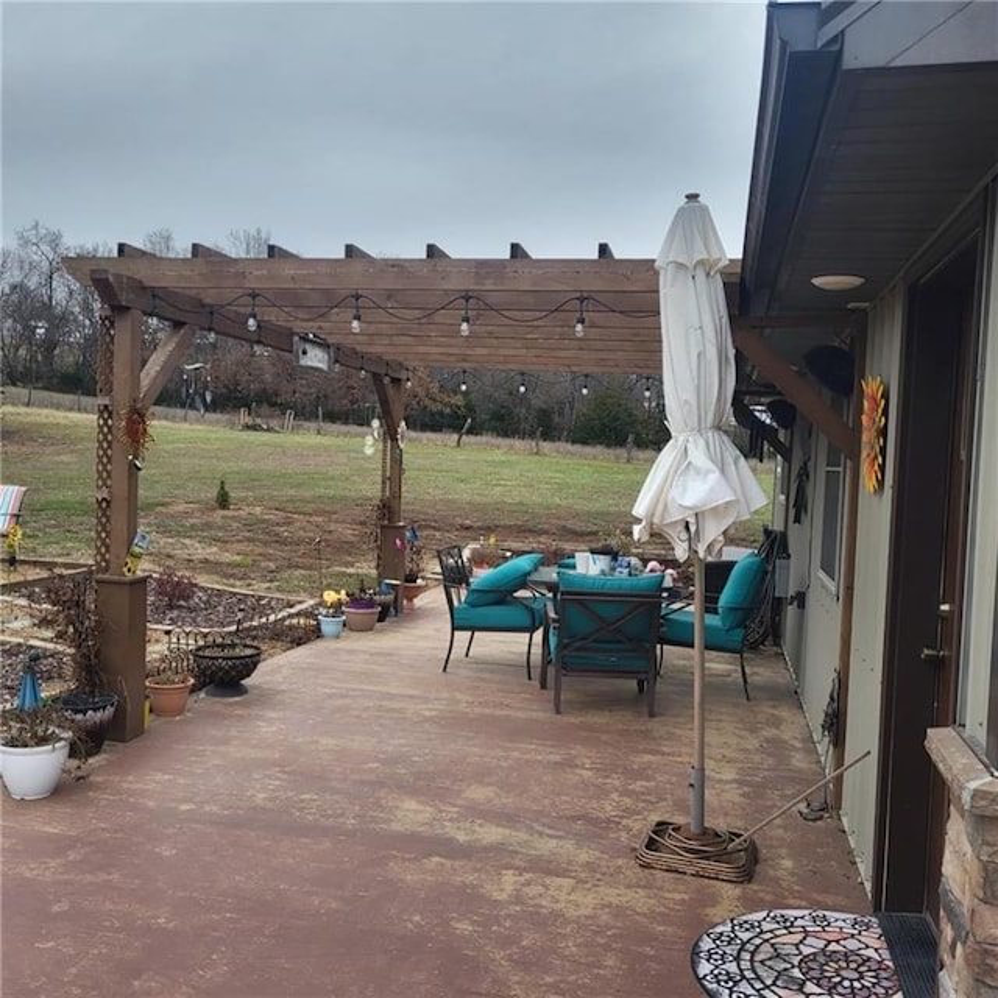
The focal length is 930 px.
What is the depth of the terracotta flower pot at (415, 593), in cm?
938.3
